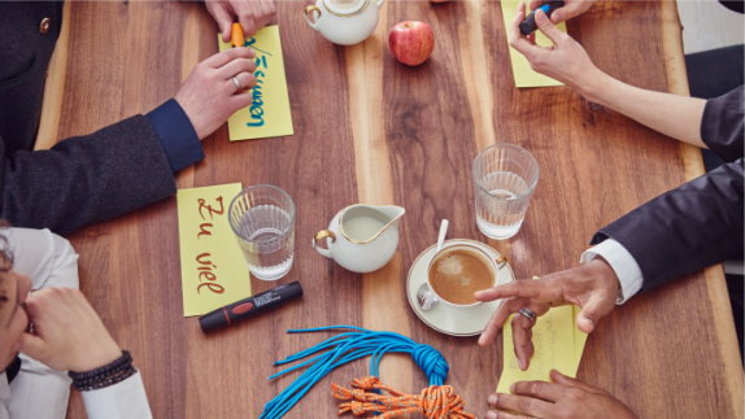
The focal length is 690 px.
Operator: What's the minimum gripper opening that fits around the black marker pen at column 249, row 306? A rough figure will do. Don't use digits.
Robot: twenty-five millimetres
Operator: What's the minimum gripper opening that fits around the yellow sticky note at column 209, row 251? A rough figure will do. Don't use digits.
Robot: eighty-four millimetres
Operator: What's the minimum gripper opening that fits around the glass of water at column 264, row 230? A rough figure will do. Don't use digits.
Robot: eighty-four millimetres
Operator: What's the minimum gripper opening that fits around the white saucer? A rough figure will do. Don't use digits.
Robot: one hundred thirty millimetres
Operator: which is bigger between the yellow sticky note at column 209, row 251 and the black marker pen at column 249, row 306
Robot: the yellow sticky note
